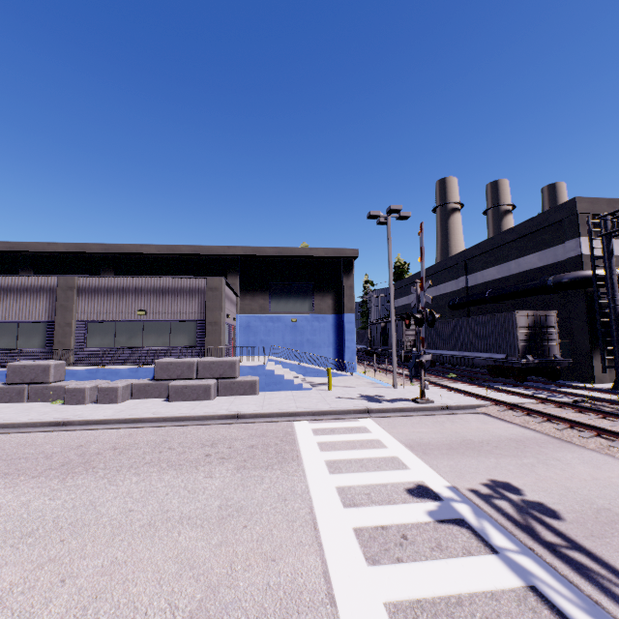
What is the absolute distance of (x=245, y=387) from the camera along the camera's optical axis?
15336 mm

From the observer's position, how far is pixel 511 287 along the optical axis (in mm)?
21812

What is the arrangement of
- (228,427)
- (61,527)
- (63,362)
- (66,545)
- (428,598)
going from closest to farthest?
(428,598)
(66,545)
(61,527)
(228,427)
(63,362)

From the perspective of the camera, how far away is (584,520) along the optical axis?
16.4ft

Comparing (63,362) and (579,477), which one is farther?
(63,362)

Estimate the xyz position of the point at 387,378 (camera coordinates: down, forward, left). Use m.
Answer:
(4.97, 22.23, -5.59)

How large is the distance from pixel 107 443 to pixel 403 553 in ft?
28.7

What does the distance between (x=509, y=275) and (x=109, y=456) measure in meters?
26.8

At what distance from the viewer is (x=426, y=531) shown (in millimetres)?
4773

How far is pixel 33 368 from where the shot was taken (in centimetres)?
1438

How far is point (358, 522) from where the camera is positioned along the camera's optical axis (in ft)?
16.5

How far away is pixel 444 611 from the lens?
11.1 ft

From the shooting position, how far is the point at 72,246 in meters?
24.6

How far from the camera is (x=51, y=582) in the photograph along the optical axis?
385 cm

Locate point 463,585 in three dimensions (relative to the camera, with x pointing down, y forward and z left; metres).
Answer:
(3.32, 3.72, -1.85)

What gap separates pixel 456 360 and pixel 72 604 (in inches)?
917

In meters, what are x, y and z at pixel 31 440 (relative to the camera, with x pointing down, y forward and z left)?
(4.03, 9.52, 8.56)

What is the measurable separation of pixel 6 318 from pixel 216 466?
1754 centimetres

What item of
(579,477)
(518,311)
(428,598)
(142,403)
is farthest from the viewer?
(518,311)

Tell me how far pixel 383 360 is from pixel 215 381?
26.9 meters

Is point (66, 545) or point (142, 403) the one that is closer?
point (66, 545)

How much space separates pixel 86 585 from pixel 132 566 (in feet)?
1.65

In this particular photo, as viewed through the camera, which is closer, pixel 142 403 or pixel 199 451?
pixel 199 451
